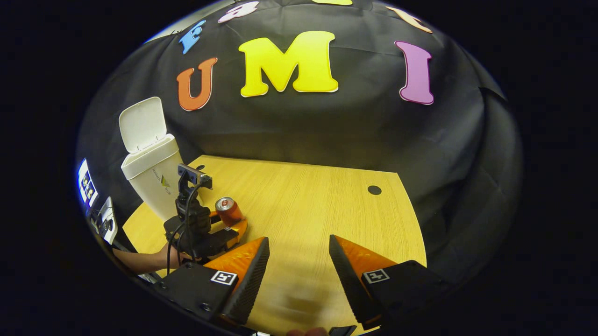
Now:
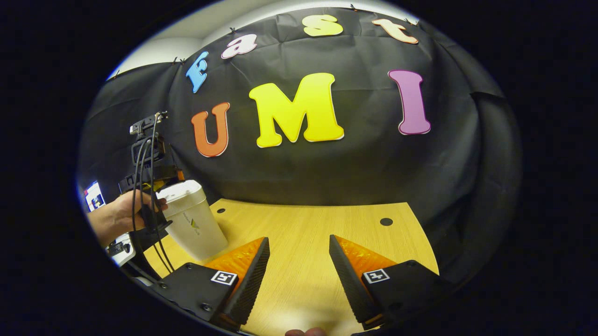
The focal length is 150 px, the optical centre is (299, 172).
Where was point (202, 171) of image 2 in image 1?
[182, 127]
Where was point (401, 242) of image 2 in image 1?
[388, 216]
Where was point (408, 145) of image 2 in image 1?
[407, 112]
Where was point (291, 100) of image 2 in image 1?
[284, 51]
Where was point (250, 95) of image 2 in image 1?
[240, 48]
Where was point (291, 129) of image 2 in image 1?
[280, 79]
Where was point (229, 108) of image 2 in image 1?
[216, 63]
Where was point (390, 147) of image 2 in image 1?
[387, 110]
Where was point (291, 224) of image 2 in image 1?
[271, 182]
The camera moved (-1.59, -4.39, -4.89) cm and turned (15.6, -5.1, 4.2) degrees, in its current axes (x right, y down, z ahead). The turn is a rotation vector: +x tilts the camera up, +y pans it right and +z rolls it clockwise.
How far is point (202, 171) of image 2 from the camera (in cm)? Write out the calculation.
Same point in image 1: (182, 127)
Lens distortion: too large to triangulate
Depth by eye ~ 77.3 cm
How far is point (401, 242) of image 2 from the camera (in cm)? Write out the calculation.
Same point in image 1: (388, 216)
Lens distortion: too large to triangulate
Depth by eye ~ 36.2 cm
